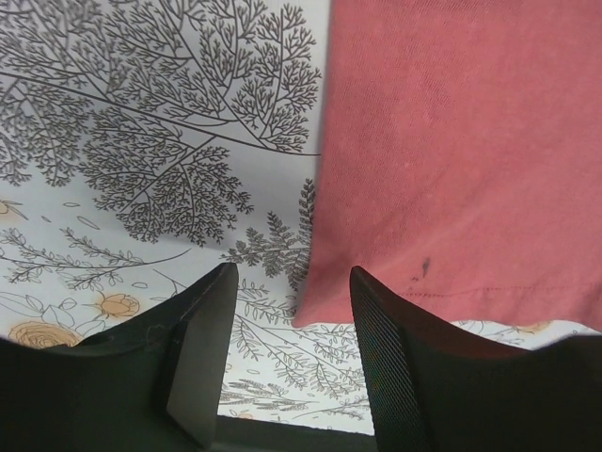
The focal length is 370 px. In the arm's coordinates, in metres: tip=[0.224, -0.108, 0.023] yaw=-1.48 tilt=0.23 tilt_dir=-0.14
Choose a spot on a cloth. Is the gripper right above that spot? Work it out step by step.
Cloth: pixel (461, 183)
Where the gripper would land: (288, 250)
Gap right in the image ~ 0.067 m
Gap up in the image ~ 0.033 m
Image right, in the arm's axes = (cos(yaw), sin(yaw)) = (cos(-1.48), sin(-1.48)) = (0.091, -0.996)
Image up, in the arm's axes = (-sin(yaw), cos(yaw)) = (0.996, 0.091)
Move = gap right * image right + gap up * image up = 0.067 * (0.091, -0.996) + 0.033 * (0.996, 0.091) = (0.039, -0.064) m
Goal = tip + move = (0.224, -0.108) + (0.039, -0.064) = (0.263, -0.172) m
Length of the move = sqrt(0.039**2 + (-0.064)**2) = 0.075 m
Lined up (within 0.02 m)? 0.075 >= 0.02, so no
